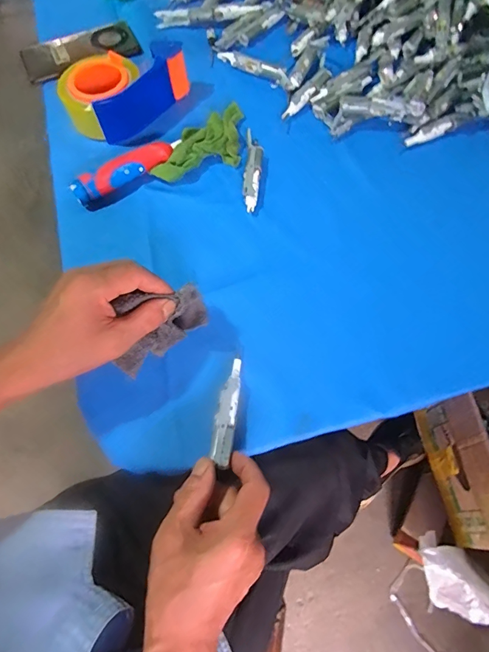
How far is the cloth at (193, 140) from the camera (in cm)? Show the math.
Edges: (149, 172), (244, 115)
Physical span ≈ 13.8 cm
Apparent span = sqrt((244 - 149)^2 + (172 - 115)^2) = 111 px
Focal length ≈ 400 px
Depth = focal length * physical span / apparent span = 400 * 13.8 / 111 = 49.7 cm
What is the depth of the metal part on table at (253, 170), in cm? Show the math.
Edges: (255, 140), (249, 213)
Physical span ≈ 9.0 cm
Apparent span = sqrt((255 - 249)^2 + (213 - 140)^2) = 73 px
Depth = focal length * physical span / apparent span = 400 * 9.0 / 73 = 49.3 cm
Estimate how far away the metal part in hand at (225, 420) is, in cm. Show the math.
Edges: (234, 359), (219, 470)
Physical span ≈ 10.4 cm
Apparent span = sqrt((234 - 219)^2 + (470 - 359)^2) = 112 px
Depth = focal length * physical span / apparent span = 400 * 10.4 / 112 = 37.1 cm
